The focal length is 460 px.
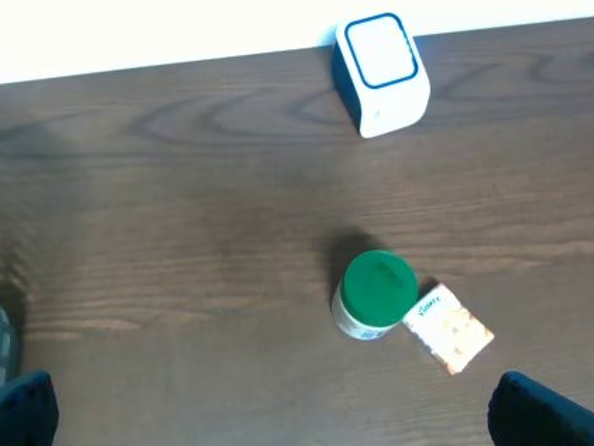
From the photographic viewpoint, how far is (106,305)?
0.47 metres

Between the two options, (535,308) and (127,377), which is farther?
(535,308)

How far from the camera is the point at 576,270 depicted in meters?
0.52

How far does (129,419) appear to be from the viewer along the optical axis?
426 millimetres

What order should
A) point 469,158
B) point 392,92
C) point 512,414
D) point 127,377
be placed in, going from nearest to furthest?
point 512,414 < point 127,377 < point 392,92 < point 469,158

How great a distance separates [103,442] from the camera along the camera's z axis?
1.364 feet

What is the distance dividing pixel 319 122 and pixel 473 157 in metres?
0.19

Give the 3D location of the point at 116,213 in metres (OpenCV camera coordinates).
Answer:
(-0.208, -0.011, 0.517)

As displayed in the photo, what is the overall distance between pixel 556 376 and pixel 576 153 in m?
0.28

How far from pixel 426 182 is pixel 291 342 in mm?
250

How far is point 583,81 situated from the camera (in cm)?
64.0

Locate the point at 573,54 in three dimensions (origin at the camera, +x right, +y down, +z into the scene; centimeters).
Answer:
(38.3, -23.4, 66.1)

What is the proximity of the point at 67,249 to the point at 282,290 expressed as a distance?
24.5 centimetres

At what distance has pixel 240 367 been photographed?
453 mm

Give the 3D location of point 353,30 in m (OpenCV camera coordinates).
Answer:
(0.064, -0.222, 0.539)

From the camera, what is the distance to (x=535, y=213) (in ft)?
1.80

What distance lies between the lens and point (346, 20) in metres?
0.54

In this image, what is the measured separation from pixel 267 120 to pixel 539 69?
1.248 feet

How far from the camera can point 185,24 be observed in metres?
0.57

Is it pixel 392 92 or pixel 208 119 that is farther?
pixel 208 119

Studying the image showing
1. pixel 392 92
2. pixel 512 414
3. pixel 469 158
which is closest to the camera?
pixel 512 414

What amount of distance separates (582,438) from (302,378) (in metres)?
0.40

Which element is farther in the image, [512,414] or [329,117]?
[329,117]
